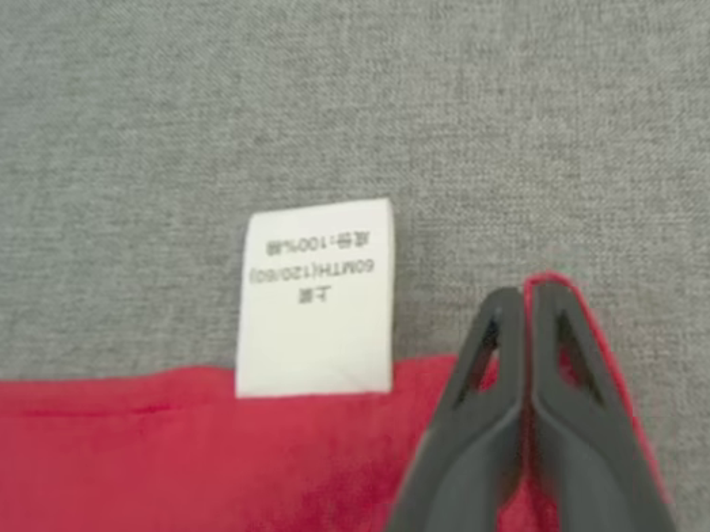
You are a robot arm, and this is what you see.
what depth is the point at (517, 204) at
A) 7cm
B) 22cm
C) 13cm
C
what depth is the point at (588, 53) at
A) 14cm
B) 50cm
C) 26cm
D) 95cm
A
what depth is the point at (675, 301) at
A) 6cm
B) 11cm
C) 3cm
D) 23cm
B
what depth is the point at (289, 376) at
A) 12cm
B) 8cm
A
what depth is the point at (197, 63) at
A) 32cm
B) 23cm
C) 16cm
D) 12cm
C
